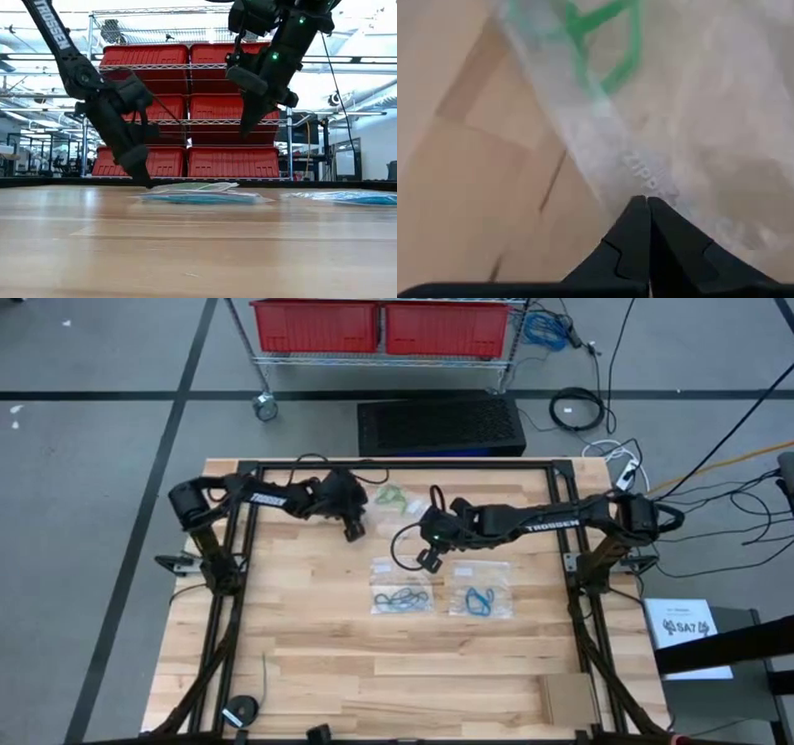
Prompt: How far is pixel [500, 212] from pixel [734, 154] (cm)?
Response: 8.2 centimeters

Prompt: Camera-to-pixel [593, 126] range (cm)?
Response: 12.1 centimeters

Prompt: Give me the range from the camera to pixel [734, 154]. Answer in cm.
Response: 10.9 centimeters

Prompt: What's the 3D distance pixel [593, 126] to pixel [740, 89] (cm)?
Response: 5.3 centimeters

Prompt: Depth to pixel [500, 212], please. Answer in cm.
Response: 11.8 centimeters

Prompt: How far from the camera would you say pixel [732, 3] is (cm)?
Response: 12.6 centimeters

